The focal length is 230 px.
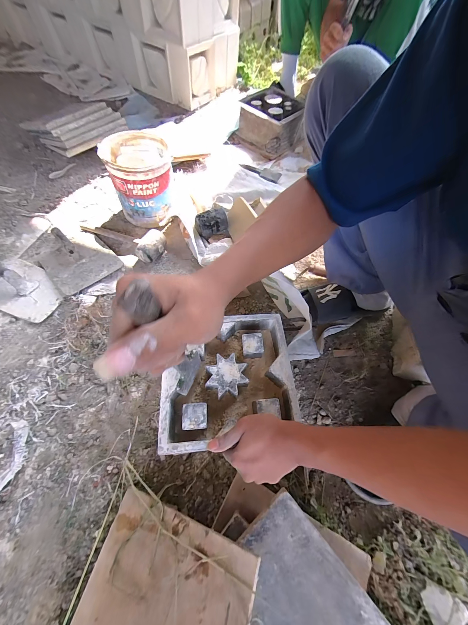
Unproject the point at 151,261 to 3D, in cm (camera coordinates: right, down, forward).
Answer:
(-23.5, -14.6, 65.5)

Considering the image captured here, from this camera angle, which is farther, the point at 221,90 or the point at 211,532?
the point at 221,90

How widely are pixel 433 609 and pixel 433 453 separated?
38.3cm

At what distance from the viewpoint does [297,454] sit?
0.311m

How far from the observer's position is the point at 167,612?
298 mm

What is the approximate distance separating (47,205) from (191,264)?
52.8cm

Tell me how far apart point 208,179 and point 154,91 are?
549 millimetres

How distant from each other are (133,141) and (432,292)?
2.640 feet

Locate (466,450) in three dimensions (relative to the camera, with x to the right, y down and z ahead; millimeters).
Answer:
(194, 115, 191)

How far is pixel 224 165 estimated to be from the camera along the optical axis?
90.8 cm

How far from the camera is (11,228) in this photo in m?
0.703

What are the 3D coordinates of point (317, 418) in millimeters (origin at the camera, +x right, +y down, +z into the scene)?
(185, 232, 506)

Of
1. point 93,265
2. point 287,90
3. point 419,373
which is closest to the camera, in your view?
point 419,373

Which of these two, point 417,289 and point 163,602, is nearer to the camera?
point 163,602

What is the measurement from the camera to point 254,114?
922 millimetres

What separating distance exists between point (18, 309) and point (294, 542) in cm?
75.5

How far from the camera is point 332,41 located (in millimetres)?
754

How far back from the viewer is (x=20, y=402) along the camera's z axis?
1.567ft

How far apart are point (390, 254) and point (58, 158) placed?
3.691 ft

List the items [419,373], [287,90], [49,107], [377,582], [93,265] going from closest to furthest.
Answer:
[377,582], [419,373], [93,265], [49,107], [287,90]

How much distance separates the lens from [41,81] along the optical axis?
3.375 ft

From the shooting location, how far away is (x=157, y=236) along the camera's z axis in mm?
654

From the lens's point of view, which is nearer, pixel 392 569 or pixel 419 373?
pixel 392 569
